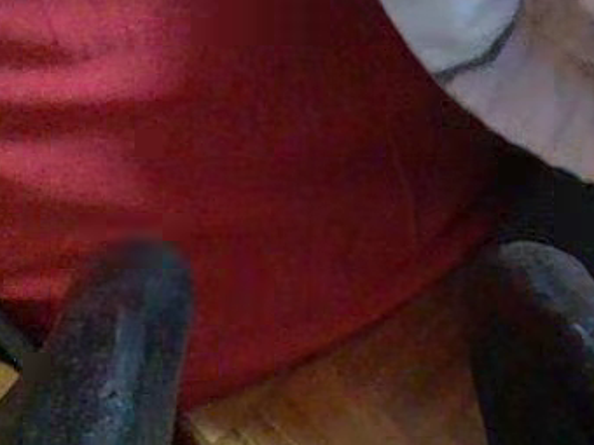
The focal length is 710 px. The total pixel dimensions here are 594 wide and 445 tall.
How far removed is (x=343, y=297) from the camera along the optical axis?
53.7 cm

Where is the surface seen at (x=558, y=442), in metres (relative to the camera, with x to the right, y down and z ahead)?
(0.027, 0.023, 0.074)

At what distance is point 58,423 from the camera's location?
61 mm

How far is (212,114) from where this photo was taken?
0.989 feet

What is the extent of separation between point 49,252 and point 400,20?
0.18 metres

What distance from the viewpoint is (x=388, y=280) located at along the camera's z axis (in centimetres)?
56.0

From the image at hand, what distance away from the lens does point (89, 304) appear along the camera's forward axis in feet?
0.26

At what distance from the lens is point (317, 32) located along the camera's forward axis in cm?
30.6

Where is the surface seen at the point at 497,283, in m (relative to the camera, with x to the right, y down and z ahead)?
(0.026, 0.008, 0.094)

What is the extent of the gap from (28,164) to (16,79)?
4.7cm

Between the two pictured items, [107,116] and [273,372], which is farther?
[273,372]

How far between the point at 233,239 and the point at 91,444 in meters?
0.33

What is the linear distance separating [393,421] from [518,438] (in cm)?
52.9

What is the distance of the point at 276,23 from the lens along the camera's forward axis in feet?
0.93

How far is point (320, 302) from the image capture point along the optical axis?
52.4 cm

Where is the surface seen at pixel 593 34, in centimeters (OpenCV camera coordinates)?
(11.1, -7.1, 26.9)

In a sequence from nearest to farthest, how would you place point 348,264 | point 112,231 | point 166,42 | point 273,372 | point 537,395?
point 537,395, point 166,42, point 112,231, point 348,264, point 273,372

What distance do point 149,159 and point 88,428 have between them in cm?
24.6

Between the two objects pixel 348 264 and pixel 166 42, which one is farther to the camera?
pixel 348 264

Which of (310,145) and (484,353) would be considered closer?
(484,353)

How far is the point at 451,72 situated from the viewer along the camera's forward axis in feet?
0.93

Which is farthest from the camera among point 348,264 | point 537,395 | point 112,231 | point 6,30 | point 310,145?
point 348,264

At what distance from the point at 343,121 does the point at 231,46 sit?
0.11m
